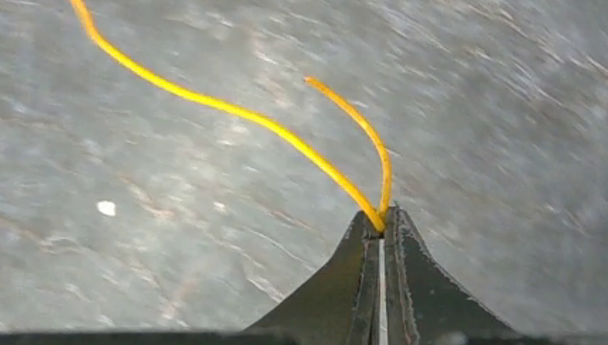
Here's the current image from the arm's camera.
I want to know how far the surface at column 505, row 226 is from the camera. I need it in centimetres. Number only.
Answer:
25.0
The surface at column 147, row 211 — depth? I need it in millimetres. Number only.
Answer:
293
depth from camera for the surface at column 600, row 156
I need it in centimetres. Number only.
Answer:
24.0
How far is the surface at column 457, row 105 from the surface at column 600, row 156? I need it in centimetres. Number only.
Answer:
6.3
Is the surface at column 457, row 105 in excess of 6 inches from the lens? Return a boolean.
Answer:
true
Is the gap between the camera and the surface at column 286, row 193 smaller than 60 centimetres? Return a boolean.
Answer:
true
